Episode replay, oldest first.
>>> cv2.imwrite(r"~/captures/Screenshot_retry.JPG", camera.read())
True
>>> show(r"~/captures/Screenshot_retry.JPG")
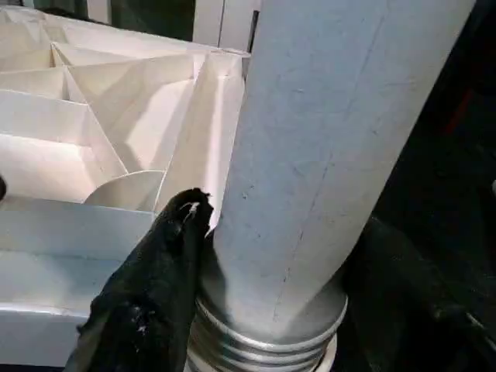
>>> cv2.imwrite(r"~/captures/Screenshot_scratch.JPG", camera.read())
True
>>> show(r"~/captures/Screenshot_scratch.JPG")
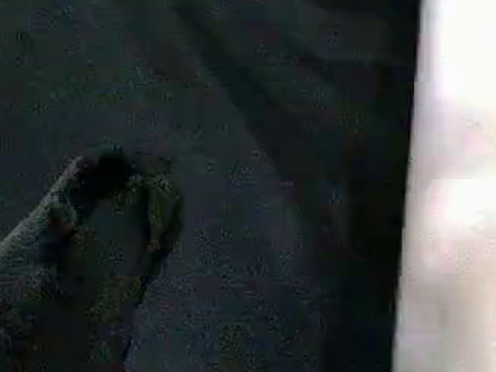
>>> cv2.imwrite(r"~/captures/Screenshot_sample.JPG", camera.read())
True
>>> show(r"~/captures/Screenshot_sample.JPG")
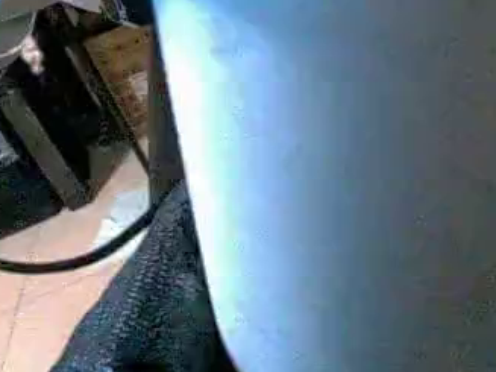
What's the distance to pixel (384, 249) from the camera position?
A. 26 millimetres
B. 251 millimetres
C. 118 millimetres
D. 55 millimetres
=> D. 55 millimetres
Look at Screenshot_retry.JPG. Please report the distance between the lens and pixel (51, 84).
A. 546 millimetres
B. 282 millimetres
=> B. 282 millimetres
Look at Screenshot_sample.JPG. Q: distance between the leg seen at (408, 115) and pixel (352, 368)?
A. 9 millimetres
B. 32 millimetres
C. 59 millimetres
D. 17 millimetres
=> B. 32 millimetres
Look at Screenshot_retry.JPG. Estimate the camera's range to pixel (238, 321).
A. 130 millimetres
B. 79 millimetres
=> B. 79 millimetres
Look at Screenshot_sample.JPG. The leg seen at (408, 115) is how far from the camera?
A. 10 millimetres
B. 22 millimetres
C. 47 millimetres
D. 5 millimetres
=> C. 47 millimetres
